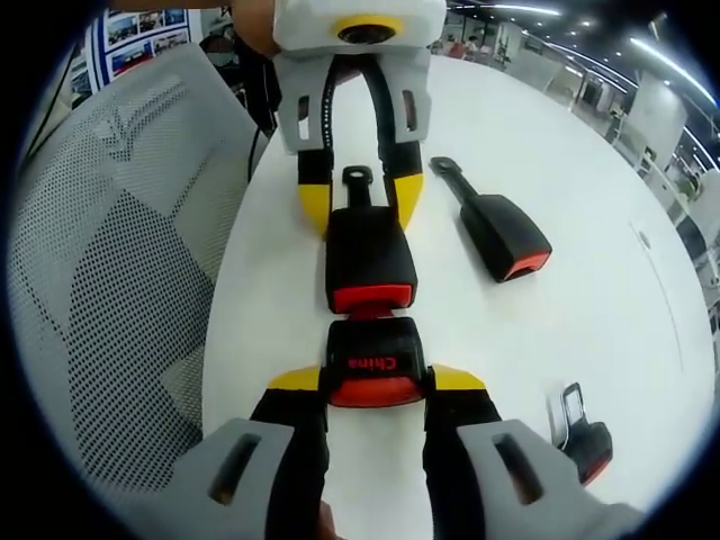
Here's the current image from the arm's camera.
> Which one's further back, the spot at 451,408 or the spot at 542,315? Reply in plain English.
It would be the spot at 542,315.
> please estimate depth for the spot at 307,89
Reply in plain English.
It's about 102 millimetres away.
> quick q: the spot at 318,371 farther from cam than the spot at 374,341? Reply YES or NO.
NO.
